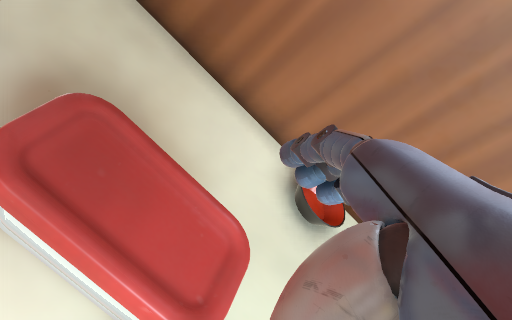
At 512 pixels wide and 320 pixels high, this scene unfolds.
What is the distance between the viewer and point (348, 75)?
442 millimetres

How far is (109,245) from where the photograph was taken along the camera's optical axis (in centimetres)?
21.0

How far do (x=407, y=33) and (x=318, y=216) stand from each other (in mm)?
232

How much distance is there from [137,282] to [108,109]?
4.68 inches

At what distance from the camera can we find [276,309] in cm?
8.9

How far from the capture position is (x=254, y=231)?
1.276 feet

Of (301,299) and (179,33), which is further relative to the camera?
(179,33)

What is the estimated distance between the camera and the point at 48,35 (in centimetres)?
34.6

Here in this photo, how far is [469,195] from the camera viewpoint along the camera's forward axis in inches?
2.90

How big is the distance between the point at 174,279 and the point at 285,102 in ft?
1.01

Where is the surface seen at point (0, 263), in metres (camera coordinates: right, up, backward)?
(-0.155, -0.063, -0.229)

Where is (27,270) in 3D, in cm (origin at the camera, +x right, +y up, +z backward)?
(-14.3, -6.9, -23.7)

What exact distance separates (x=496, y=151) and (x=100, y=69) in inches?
17.30

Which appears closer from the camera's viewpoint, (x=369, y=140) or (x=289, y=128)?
(x=369, y=140)

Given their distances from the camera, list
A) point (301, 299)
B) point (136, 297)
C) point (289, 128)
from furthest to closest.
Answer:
point (289, 128) → point (136, 297) → point (301, 299)

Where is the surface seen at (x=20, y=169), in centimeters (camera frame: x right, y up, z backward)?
(-12.4, -0.5, -19.9)

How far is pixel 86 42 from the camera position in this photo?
373mm

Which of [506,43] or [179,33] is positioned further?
[179,33]

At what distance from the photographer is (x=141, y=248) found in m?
0.22

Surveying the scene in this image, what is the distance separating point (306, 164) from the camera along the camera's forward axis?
0.18m

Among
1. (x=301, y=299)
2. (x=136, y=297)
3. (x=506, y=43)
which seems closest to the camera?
(x=301, y=299)

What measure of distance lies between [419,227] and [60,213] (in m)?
0.19

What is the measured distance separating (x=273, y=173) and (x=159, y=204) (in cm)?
23.1
